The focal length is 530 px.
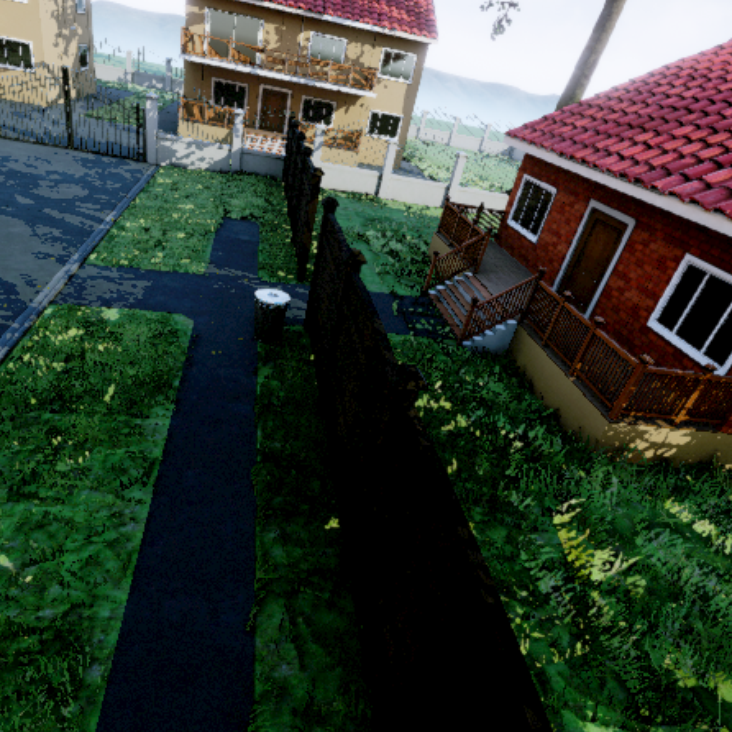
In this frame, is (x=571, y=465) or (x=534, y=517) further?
(x=571, y=465)

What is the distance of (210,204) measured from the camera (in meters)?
17.6

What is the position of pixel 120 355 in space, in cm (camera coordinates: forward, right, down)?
(862, -419, -17)

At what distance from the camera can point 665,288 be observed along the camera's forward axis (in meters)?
10.5

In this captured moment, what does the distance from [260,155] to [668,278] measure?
17248 millimetres

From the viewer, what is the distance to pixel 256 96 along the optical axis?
30.3 meters

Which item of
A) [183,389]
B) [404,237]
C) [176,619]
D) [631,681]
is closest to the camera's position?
[176,619]

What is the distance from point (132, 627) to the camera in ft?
15.1

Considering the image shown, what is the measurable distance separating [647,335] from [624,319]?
762mm

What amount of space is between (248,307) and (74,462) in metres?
5.69

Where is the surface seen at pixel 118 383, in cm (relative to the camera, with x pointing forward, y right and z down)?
(778, -382, 28)

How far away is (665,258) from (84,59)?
3810cm

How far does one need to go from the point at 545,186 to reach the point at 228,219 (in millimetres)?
9387

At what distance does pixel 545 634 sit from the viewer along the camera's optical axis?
5.56 m

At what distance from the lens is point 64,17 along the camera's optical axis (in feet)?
98.9

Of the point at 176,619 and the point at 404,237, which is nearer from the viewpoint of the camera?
the point at 176,619

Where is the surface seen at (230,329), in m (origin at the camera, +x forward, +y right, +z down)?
(10.25, -2.71, -0.71)

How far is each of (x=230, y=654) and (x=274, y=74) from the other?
2873cm

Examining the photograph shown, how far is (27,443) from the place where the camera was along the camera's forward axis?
6.40 meters

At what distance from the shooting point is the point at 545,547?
673 centimetres

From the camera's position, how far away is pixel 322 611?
206 inches

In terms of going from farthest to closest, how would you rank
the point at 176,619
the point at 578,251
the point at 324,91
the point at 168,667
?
the point at 324,91, the point at 578,251, the point at 176,619, the point at 168,667

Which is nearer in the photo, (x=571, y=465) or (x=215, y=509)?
(x=215, y=509)
